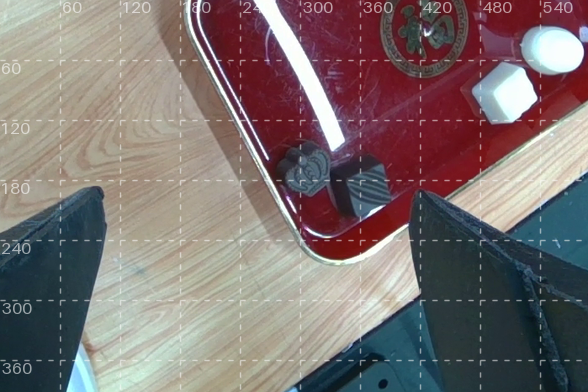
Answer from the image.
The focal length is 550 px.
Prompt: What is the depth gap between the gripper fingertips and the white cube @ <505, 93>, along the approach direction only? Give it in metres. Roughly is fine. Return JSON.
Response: {"result_m": 0.13}

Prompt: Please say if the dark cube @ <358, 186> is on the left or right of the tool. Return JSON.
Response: {"result": "right"}

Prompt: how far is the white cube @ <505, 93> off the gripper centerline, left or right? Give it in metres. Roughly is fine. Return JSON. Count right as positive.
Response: {"right_m": 0.13}

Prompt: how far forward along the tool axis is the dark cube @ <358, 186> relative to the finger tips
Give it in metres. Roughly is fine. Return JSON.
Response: {"result_m": 0.08}

